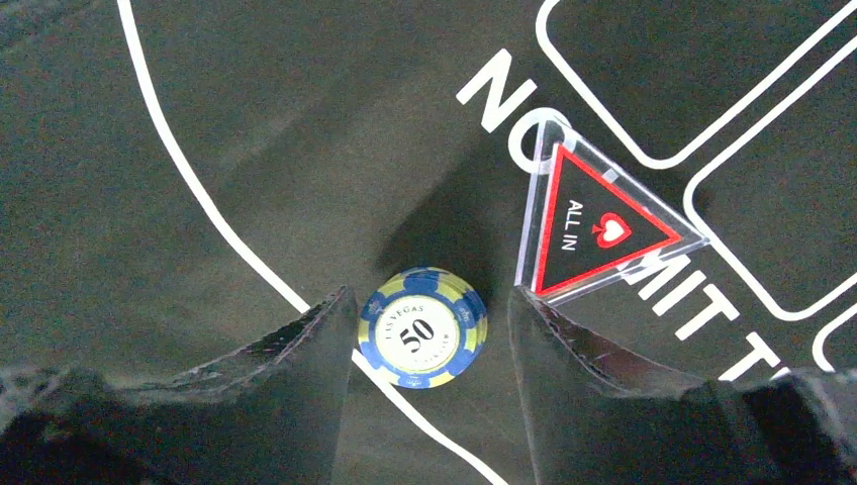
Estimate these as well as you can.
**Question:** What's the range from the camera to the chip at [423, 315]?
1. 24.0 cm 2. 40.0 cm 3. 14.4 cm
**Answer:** 3. 14.4 cm

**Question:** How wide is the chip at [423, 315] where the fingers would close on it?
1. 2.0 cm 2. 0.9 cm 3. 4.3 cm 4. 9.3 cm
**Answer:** 3. 4.3 cm

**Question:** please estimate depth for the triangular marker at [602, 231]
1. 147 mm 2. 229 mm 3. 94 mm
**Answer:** 1. 147 mm

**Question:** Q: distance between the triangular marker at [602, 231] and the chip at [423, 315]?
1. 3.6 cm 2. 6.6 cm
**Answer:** 2. 6.6 cm

